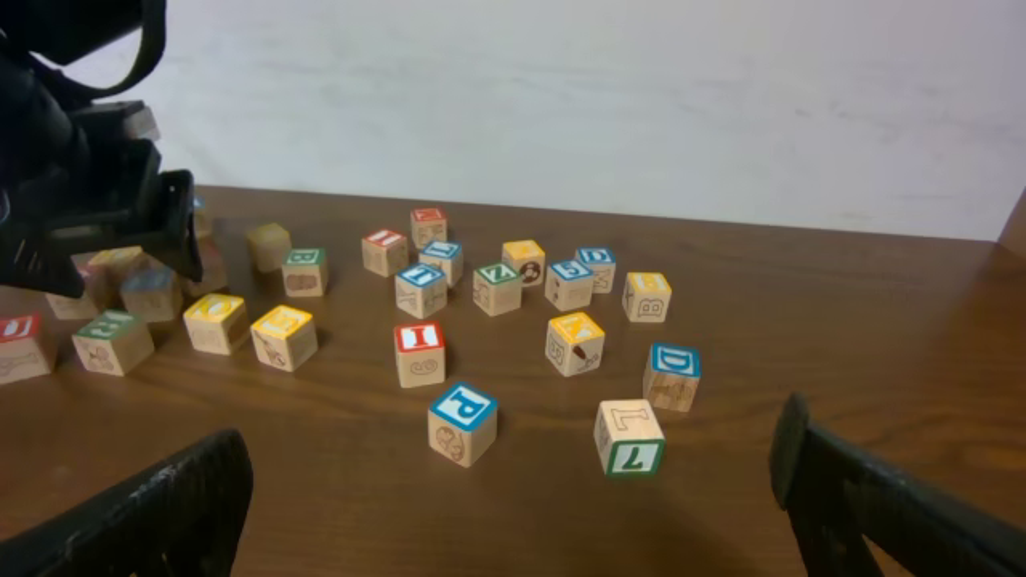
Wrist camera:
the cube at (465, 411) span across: 0.04 m.
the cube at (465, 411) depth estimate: 0.29 m.
